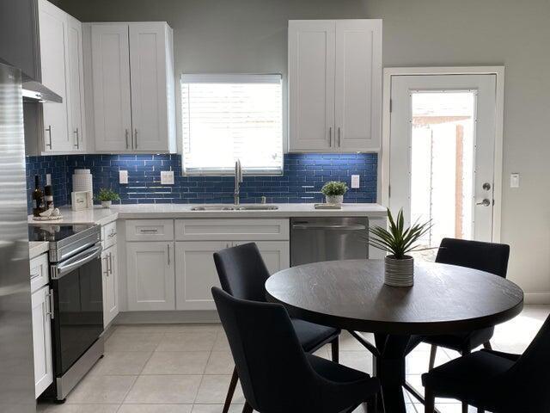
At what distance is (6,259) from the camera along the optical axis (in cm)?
208

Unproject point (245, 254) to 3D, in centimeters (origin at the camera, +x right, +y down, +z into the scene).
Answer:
(-16, 26, 303)

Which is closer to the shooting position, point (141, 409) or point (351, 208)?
point (141, 409)

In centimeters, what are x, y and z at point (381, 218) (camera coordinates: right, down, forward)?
(81, 9, 427)

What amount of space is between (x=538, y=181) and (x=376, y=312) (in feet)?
11.0

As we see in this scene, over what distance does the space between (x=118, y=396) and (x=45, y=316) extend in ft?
2.06

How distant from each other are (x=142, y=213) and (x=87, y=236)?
0.83 metres

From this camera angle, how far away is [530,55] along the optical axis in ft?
15.4

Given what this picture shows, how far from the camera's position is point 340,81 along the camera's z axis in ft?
14.6

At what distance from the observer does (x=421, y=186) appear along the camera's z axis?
4812 millimetres

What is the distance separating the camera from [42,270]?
9.55 ft

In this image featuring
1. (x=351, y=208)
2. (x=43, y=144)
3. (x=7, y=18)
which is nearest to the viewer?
(x=7, y=18)

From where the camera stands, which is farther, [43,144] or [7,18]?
[43,144]

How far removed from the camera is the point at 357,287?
2.46 m

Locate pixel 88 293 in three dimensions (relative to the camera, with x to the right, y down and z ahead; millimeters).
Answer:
(-1132, 531, 3443)

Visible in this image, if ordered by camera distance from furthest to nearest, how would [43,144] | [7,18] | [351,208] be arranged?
[351,208] > [43,144] > [7,18]

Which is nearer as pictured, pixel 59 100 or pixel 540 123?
pixel 59 100

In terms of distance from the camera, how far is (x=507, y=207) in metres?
4.81

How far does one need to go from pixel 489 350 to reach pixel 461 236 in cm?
240

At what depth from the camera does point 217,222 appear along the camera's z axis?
169 inches

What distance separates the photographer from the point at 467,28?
469 cm

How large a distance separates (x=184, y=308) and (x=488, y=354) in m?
2.48

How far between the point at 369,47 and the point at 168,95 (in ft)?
5.37
